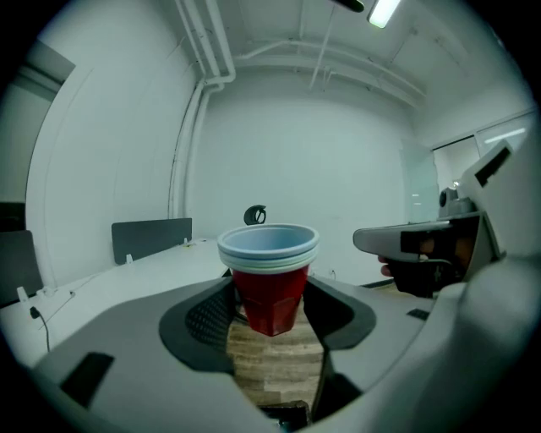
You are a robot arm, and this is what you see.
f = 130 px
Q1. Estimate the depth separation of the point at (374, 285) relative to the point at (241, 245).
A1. 4.5 feet.

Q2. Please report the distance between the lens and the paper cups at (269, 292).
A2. 0.3 feet.

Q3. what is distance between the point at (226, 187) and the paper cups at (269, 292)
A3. 4.8 feet.

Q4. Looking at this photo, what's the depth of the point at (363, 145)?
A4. 4.8 feet.

